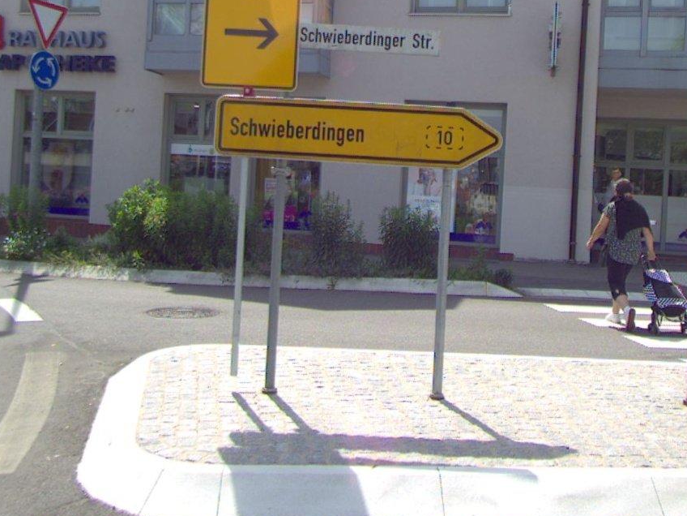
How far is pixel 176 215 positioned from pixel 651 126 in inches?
394

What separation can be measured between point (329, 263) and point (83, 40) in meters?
8.10

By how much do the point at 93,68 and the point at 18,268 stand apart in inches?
233

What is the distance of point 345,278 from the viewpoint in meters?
10.6

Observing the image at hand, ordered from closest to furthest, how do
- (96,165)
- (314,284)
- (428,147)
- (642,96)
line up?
(428,147) → (314,284) → (642,96) → (96,165)

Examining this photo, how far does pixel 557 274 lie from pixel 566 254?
2.20 m

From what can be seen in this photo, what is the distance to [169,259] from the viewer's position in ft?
40.3

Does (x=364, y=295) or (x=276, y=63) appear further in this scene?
(x=364, y=295)

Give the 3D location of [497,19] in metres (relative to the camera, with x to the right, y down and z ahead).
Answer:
(2.71, -4.06, 13.78)

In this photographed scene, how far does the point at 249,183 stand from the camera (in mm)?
15353

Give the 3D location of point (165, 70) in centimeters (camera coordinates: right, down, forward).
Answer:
(-346, -351, 1537)

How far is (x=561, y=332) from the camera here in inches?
303

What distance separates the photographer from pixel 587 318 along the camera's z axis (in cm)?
838

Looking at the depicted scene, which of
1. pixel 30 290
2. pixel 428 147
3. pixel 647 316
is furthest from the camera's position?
pixel 30 290

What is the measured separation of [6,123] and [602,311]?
12778mm

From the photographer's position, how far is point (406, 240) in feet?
37.0

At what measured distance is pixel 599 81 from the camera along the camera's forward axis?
46.0 feet

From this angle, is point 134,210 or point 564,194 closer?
point 134,210

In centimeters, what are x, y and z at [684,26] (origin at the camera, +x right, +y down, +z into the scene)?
(584, -379, 1323)

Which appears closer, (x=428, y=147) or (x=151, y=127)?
(x=428, y=147)

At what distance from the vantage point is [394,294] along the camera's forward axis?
32.3ft

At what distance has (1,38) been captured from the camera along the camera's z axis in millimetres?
16231

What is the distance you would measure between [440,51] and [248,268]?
5.74m
